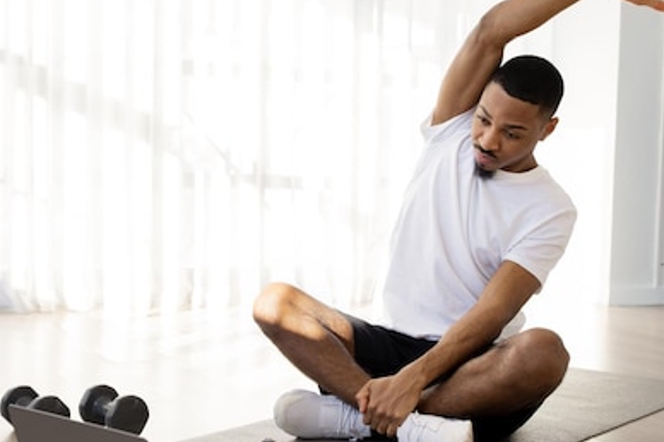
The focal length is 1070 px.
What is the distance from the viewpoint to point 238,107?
4321 millimetres

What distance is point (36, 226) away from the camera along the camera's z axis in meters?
3.90

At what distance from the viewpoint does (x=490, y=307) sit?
6.44 ft

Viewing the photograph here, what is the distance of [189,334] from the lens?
3538 mm

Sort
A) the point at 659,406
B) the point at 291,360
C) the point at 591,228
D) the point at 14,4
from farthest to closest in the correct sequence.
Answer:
the point at 591,228, the point at 14,4, the point at 659,406, the point at 291,360

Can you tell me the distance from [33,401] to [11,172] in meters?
2.08

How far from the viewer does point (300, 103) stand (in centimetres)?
447

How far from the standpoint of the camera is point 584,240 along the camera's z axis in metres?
4.89

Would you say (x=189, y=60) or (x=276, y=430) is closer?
(x=276, y=430)

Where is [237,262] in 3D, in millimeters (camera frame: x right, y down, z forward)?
(-384, 169, 4315)

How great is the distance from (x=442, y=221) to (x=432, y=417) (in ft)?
1.29

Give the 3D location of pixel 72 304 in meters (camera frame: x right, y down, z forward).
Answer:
(-0.97, 0.31, 3.97)

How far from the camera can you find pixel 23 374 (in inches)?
108

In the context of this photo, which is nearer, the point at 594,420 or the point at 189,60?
the point at 594,420

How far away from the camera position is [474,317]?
1963 mm

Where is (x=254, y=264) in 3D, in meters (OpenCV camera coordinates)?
(-0.32, 0.18, 4.34)

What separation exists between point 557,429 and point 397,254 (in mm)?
539

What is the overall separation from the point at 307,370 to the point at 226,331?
1.60 meters

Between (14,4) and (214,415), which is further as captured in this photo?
(14,4)

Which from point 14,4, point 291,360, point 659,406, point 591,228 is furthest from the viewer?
point 591,228

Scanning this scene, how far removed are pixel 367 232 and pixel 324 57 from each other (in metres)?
0.76

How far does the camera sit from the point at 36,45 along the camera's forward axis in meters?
3.90

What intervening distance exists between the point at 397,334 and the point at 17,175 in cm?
219
